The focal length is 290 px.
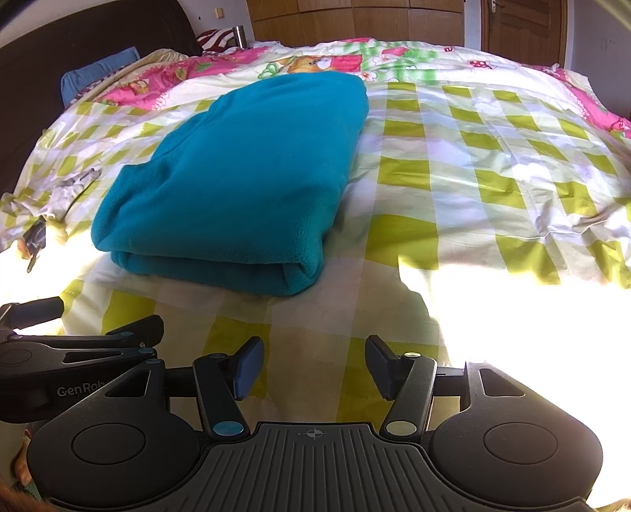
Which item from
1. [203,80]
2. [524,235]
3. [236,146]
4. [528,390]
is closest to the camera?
[528,390]

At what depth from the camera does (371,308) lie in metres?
0.187

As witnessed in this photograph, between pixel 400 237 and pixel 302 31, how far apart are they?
2.385 m

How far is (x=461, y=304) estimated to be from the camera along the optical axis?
18.1cm

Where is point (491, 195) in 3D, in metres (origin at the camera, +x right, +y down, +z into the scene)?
(0.181, -0.080, 0.258)

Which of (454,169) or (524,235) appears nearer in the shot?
(524,235)

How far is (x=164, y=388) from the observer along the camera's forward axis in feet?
0.235

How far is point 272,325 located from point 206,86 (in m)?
0.714

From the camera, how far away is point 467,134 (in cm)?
34.3

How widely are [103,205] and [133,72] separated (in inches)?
35.54

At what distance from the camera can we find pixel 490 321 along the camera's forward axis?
0.558ft

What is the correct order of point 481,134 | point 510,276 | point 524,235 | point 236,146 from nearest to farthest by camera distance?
point 510,276
point 524,235
point 236,146
point 481,134

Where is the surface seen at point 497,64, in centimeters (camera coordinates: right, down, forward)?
(45.5, -52.7, 49.4)

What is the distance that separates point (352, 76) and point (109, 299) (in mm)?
406

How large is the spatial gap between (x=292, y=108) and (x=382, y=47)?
2.210ft

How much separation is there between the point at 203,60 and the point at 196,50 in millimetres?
474

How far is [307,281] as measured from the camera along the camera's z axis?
7.60 inches

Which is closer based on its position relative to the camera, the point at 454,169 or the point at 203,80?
the point at 454,169

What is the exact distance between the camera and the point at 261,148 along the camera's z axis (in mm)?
252

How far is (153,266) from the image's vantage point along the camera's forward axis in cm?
22.1

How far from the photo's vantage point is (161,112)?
58.3 centimetres

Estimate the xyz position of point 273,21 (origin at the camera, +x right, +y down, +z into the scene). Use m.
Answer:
(-0.336, -1.992, 1.680)

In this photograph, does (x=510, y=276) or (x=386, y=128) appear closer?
(x=510, y=276)
